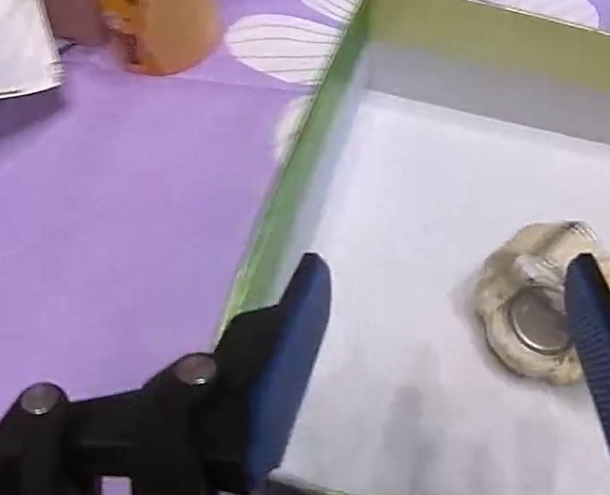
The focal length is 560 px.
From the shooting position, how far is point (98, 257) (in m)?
0.246

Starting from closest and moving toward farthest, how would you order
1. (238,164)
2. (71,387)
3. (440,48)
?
(71,387)
(440,48)
(238,164)

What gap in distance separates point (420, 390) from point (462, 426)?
0.071 feet

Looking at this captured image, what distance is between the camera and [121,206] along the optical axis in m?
0.259

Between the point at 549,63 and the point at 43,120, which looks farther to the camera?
the point at 43,120

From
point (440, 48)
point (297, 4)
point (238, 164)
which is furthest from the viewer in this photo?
point (297, 4)

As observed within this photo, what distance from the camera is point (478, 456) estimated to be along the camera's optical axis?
0.651 ft

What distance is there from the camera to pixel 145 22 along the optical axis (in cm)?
26.7

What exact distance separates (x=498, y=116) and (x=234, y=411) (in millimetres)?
237

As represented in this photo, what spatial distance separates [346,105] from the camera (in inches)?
9.90

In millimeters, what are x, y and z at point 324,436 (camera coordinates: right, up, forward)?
(4, -74, 207)

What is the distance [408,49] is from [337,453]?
0.185 metres

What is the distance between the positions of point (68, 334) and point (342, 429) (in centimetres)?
12.3

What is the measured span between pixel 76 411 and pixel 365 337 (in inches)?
6.05

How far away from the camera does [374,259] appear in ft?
0.794

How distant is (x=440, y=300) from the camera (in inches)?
9.09

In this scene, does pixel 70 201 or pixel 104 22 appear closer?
pixel 70 201

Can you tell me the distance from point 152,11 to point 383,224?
0.160 m

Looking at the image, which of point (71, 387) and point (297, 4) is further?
point (297, 4)

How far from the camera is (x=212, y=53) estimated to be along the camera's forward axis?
1.007 feet

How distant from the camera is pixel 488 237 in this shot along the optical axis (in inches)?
9.58

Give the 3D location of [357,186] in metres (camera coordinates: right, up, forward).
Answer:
(0.025, 0.029, 0.259)

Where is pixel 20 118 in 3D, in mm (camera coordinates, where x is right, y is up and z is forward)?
(-168, 62, 285)
